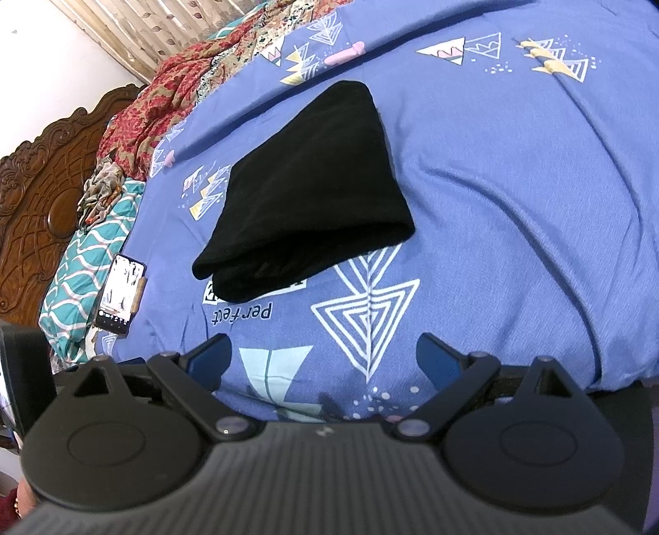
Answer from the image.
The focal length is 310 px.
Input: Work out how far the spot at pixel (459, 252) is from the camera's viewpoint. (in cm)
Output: 20.3 centimeters.
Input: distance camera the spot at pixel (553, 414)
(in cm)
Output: 5.3 centimeters.
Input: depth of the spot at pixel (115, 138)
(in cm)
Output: 68.9 centimeters.
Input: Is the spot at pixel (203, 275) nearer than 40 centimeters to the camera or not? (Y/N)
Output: Y.
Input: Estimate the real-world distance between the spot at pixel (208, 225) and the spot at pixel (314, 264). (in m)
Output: 0.228 meters.
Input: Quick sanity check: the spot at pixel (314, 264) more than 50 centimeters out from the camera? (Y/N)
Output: N.
